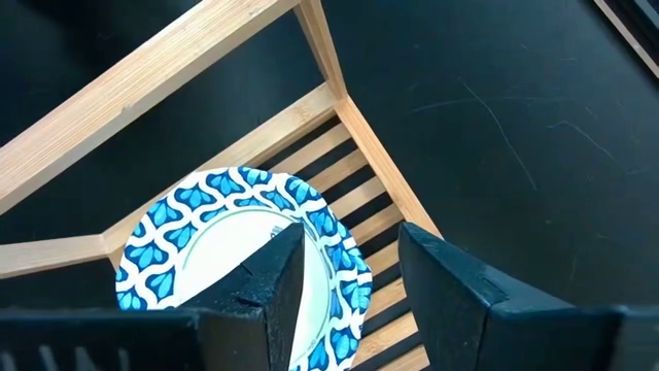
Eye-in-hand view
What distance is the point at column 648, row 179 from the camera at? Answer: 25.1 centimeters
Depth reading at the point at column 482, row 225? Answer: 26.6 centimeters
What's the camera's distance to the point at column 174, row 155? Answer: 31.1 centimeters
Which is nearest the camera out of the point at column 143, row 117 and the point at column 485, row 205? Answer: the point at column 485, row 205
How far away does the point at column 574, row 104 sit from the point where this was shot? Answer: 26.4 centimeters
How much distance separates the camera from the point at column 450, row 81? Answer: 28.0 centimeters
